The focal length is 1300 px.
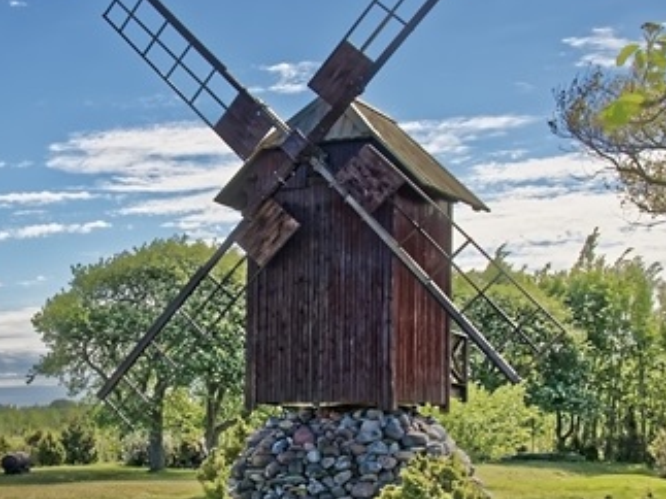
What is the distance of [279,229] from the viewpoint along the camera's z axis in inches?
878

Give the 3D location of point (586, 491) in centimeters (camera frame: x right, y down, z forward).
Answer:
(567, 544, 2983)

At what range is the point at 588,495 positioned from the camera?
2866cm

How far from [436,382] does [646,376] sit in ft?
85.9

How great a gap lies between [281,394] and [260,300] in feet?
5.59

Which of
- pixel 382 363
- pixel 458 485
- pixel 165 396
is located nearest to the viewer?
pixel 458 485

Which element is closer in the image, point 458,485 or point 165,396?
point 458,485

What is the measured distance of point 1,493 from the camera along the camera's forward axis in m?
29.3

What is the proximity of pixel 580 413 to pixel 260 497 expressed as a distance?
90.2ft

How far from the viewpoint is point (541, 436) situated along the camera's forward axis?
171 ft

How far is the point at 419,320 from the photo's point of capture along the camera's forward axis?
2275 centimetres

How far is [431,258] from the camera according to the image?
2380 centimetres

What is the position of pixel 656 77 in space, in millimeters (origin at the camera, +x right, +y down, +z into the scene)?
(1261, -675, 5188)

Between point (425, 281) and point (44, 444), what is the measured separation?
81.3 ft

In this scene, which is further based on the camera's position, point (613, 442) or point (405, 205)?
point (613, 442)

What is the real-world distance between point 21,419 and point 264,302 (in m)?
38.2

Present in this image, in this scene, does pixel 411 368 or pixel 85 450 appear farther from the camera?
pixel 85 450

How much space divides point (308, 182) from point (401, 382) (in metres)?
3.78

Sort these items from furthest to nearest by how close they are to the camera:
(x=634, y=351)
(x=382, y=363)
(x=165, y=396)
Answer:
(x=634, y=351), (x=165, y=396), (x=382, y=363)

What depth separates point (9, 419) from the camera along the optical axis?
57.5 m

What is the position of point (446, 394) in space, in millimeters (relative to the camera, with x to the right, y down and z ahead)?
(2024, 2619, 23664)

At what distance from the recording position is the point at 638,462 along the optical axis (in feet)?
147

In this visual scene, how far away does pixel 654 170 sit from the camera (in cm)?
3120
